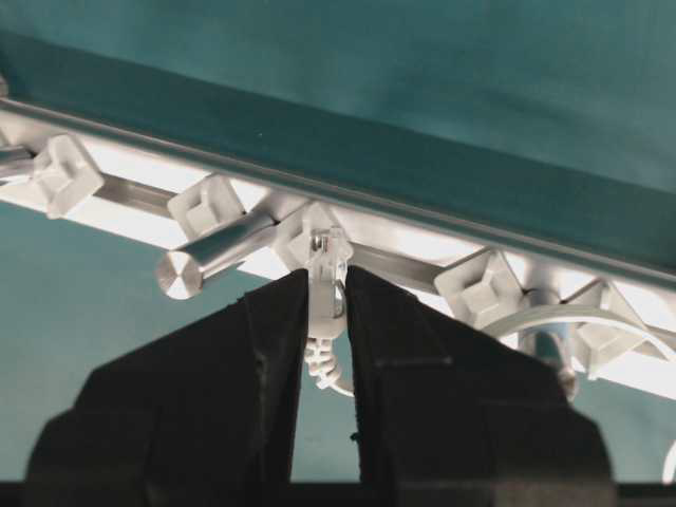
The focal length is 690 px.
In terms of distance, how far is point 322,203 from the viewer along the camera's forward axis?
0.196 m

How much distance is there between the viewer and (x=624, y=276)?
18.3 centimetres

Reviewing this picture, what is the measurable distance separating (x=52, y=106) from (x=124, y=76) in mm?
31

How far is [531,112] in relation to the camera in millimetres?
207

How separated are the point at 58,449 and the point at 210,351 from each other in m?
0.027

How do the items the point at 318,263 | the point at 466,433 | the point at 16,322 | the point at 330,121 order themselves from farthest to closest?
the point at 16,322 > the point at 330,121 > the point at 318,263 > the point at 466,433

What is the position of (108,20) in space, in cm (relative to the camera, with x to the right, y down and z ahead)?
(-7.7, -8.3, 23.4)

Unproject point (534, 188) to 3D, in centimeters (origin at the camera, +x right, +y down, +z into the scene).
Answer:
(6.2, -2.3, 21.2)

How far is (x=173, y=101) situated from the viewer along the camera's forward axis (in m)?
0.235

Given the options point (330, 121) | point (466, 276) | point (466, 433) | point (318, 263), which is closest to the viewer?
point (466, 433)

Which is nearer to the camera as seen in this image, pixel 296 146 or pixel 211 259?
pixel 211 259

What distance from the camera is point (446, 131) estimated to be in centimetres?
21.4

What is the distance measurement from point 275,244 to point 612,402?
0.119 meters

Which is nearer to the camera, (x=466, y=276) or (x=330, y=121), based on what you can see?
(x=466, y=276)

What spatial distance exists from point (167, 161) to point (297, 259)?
51 millimetres

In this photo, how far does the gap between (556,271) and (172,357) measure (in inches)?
4.88

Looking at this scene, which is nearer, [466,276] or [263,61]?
[466,276]

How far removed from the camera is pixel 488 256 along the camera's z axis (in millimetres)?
187

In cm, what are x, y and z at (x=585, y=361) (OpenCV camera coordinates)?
(6.8, 2.7, 18.6)

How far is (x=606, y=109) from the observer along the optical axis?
0.201m

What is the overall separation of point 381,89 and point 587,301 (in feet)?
0.296

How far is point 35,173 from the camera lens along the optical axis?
21.6cm

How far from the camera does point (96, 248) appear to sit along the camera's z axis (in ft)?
0.839
